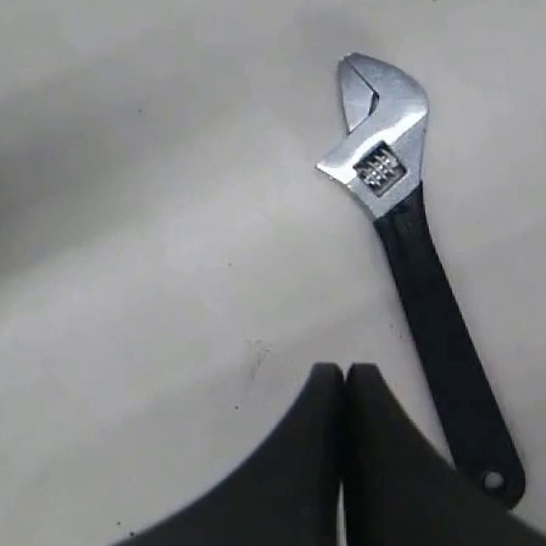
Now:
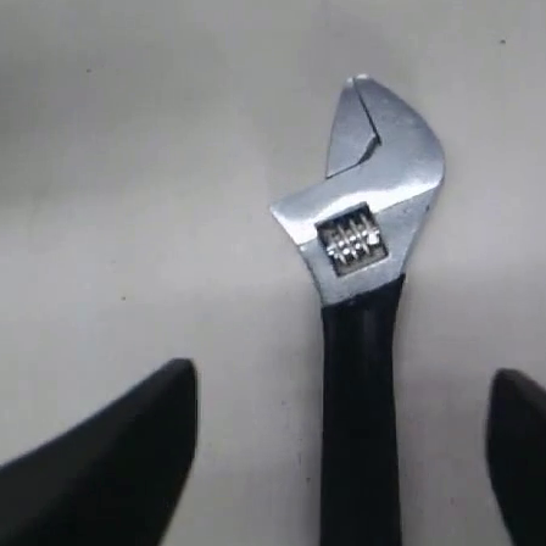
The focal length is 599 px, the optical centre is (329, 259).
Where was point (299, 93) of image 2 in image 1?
[309, 77]
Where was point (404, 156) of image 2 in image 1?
[397, 100]
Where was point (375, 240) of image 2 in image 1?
[396, 164]
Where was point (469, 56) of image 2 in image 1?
[419, 18]
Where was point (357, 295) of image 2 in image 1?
[396, 204]
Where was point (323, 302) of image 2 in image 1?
[374, 218]
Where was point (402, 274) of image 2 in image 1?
[420, 181]
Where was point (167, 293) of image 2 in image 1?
[263, 247]
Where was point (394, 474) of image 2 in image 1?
[458, 310]
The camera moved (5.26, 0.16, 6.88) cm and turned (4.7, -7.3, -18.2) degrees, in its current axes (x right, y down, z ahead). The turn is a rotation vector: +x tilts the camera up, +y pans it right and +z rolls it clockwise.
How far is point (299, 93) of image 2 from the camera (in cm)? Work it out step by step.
Same point in image 1: (309, 77)
Lens distortion: small
Corrected for the turn = (309, 77) rotated by (-4.7, 7.3, 18.2) degrees = (434, 142)
Shift in x = 434 - 299 = 135 px
Pixels from centre = 434 - 329 = 105 px
Depth = (focal length * move right - pixels from centre * move ahead) / shift = (599 * 5.26 - 105 * 6.88) / 135 = (3150.74 - 722.4) / 135 = 2428.34 / 135 = 18.0 cm
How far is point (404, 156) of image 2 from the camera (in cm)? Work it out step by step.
Same point in image 1: (397, 100)
Lens distortion: small
Corrected for the turn = (397, 100) rotated by (-4.7, 7.3, 18.2) degrees = (512, 189)
Shift in x = 512 - 404 = 108 px
Pixels from centre = 512 - 329 = 183 px
Depth = (focal length * move right - pixels from centre * move ahead) / shift = (599 * 5.26 - 183 * 6.88) / 108 = (3150.74 - 1259.04) / 108 = 1891.7 / 108 = 17.5 cm
